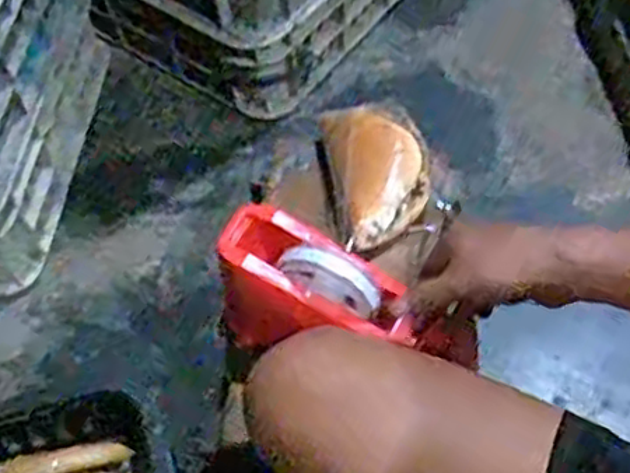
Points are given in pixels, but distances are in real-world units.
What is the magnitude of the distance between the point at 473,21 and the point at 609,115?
10.37 inches

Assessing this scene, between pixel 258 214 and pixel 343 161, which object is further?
pixel 343 161

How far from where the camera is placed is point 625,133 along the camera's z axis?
113.7 cm

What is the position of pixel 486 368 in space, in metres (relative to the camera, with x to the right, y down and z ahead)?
(0.182, 0.141, 0.920)

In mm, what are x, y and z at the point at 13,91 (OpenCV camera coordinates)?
(-319, -152, 969)

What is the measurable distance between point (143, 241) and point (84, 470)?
0.379 metres

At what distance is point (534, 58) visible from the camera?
4.288 feet

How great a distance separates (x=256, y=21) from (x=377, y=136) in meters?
0.350

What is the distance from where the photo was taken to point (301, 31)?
1115 millimetres

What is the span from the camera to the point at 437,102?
4.029 ft

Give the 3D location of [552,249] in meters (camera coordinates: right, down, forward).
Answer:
(0.147, 0.009, 0.540)

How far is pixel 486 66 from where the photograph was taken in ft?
4.151

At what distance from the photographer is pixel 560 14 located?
1.323m

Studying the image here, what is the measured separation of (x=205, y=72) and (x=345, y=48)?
18.7 centimetres

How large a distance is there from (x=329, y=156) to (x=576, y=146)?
0.449m

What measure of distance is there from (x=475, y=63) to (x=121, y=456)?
2.488 feet

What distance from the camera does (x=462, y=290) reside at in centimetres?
59.4

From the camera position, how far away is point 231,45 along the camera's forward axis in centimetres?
111.5

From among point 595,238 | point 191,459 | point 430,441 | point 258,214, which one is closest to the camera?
point 595,238

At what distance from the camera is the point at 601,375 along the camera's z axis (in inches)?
35.72

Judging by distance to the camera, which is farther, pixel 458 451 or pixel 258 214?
pixel 258 214

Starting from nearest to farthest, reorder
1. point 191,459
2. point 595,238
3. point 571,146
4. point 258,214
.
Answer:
point 595,238
point 258,214
point 191,459
point 571,146

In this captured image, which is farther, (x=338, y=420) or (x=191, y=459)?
(x=191, y=459)
